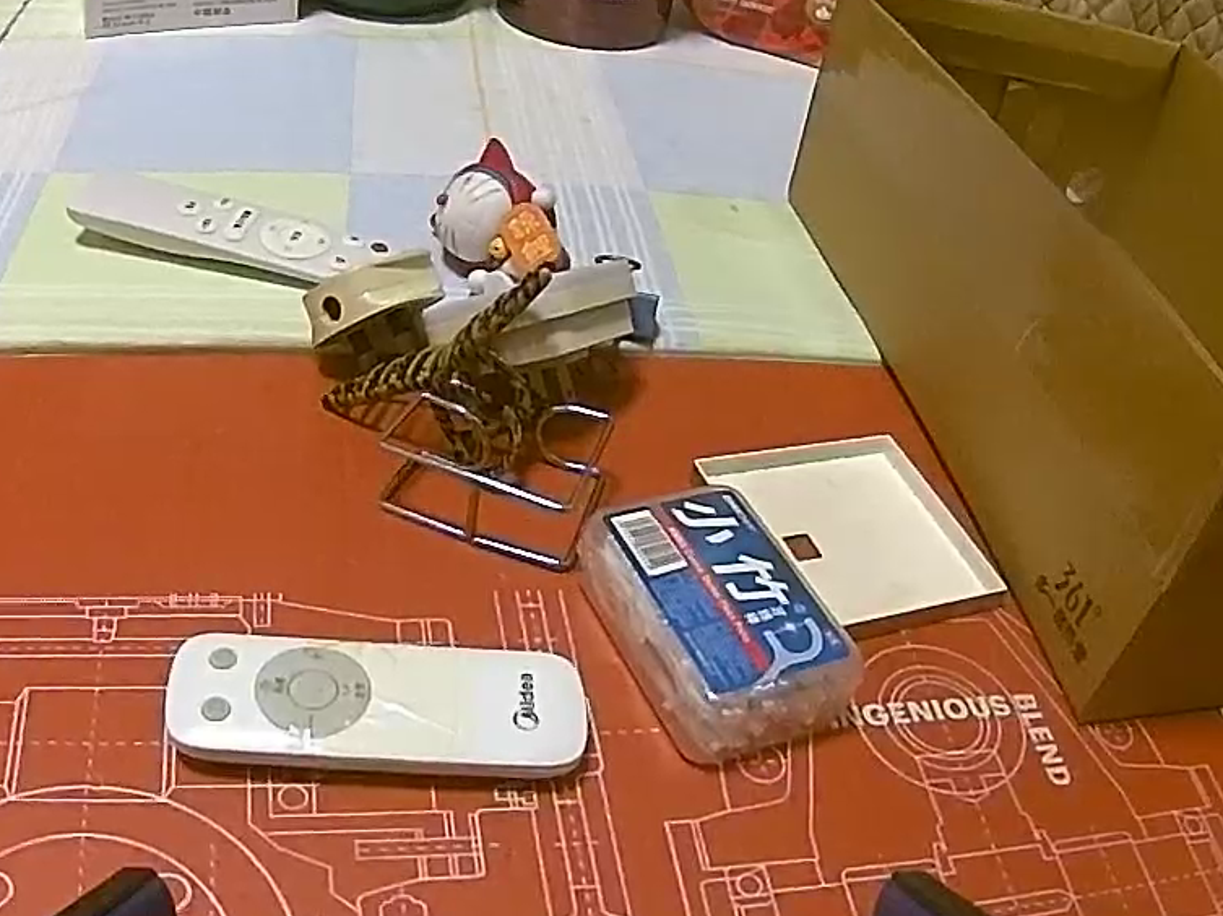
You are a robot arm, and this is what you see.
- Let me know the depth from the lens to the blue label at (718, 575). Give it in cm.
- 36.2 centimeters or so.
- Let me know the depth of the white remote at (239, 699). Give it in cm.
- 32.8 centimeters or so.
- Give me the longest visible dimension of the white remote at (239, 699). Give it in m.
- I'd say 0.118 meters.
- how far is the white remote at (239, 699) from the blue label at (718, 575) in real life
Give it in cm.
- It comes to 14.5 centimeters.
